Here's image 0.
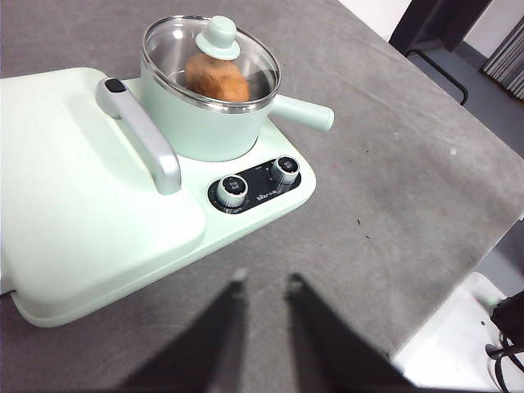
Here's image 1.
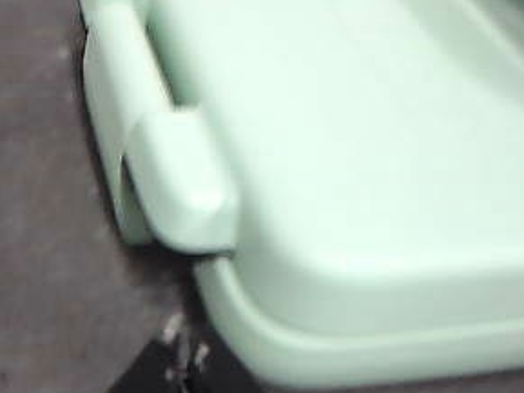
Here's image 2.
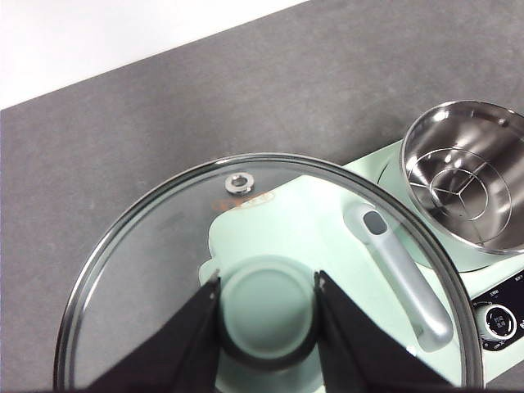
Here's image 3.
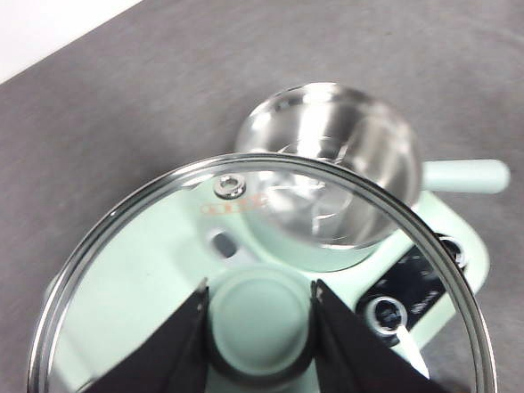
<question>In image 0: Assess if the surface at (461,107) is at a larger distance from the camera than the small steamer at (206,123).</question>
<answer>yes</answer>
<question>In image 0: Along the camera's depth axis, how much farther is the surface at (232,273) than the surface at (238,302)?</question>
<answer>320 mm behind.</answer>
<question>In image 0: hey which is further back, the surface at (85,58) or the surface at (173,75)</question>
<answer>The surface at (85,58) sits farther back.</answer>
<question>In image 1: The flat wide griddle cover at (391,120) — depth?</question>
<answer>290 mm, roughly.</answer>
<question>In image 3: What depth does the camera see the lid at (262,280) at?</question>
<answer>It's about 107 mm away.</answer>
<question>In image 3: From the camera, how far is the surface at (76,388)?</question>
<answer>Estimated at 323 mm.</answer>
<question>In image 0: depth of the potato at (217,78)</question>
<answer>That's 417 mm.</answer>
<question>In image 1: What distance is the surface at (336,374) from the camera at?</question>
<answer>Roughly 271 mm.</answer>
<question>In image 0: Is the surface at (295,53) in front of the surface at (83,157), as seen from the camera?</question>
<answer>no</answer>
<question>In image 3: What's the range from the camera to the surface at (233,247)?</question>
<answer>I'd say 359 mm.</answer>
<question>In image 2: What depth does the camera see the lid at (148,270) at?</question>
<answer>Around 394 mm.</answer>
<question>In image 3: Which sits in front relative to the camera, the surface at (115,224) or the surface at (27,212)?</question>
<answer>It looks like the surface at (115,224) is nearer.</answer>
